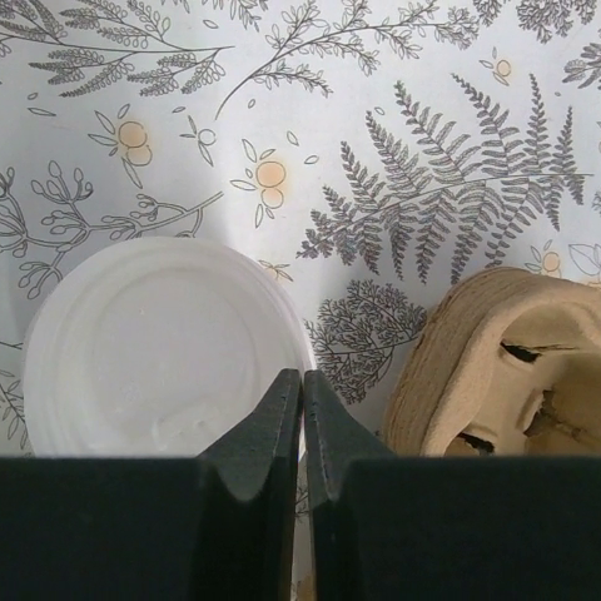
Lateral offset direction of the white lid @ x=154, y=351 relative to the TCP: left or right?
Left, that's it.
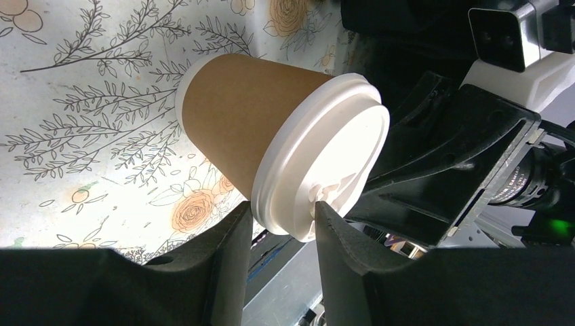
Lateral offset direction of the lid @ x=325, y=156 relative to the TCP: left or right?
Right, that's it.
